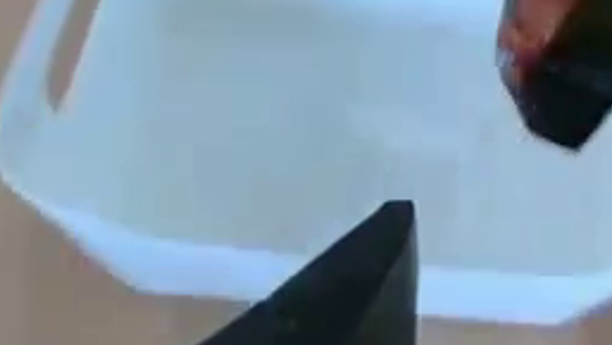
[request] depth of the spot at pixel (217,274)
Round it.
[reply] about 24cm
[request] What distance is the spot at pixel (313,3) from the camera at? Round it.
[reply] about 32cm
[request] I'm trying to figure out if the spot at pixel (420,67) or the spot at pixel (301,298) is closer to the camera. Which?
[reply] the spot at pixel (301,298)
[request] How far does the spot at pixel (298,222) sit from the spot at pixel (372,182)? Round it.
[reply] about 3cm
